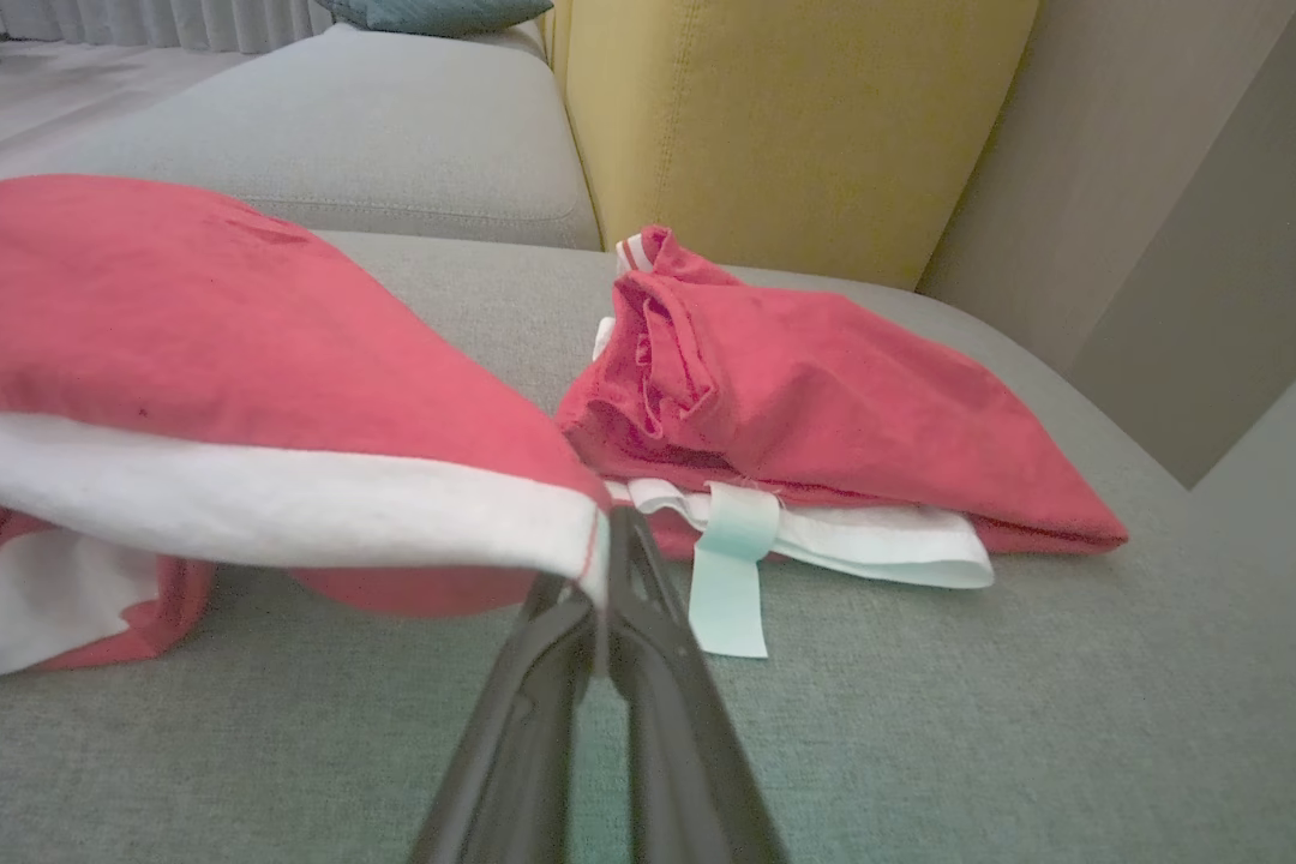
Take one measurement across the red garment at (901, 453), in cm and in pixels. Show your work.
Real size ≈ 21.3 cm
Edges: (608, 342), (1125, 538)
Size in the image = √((1125 − 608)² + (538 − 342)²) = 553 px
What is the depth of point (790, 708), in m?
0.169
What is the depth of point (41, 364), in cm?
11.7
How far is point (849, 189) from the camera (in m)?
0.508
